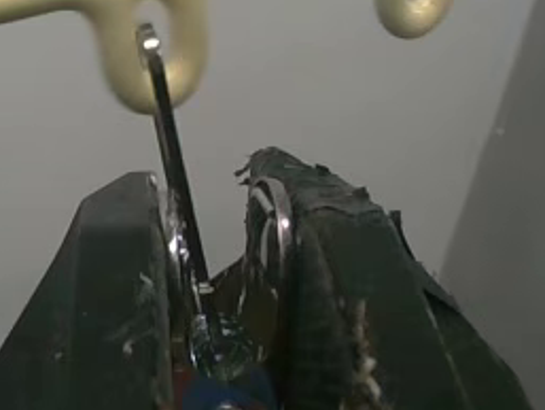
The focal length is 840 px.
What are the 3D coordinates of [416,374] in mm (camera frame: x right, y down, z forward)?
(11, 13, 68)

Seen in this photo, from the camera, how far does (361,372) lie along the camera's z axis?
0.222 feet

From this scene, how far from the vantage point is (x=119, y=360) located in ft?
0.215

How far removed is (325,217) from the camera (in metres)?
0.084

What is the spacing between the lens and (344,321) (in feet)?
0.237

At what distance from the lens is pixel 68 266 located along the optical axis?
0.075m

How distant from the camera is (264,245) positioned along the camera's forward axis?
8.8 cm

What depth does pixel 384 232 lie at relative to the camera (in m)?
0.083

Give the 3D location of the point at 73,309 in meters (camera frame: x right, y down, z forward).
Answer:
(-0.017, 0.009, 0.070)

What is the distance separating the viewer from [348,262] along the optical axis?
78mm

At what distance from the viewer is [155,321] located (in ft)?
0.227

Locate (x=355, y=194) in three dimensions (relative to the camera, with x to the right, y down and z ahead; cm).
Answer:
(0.8, -0.1, 8.9)
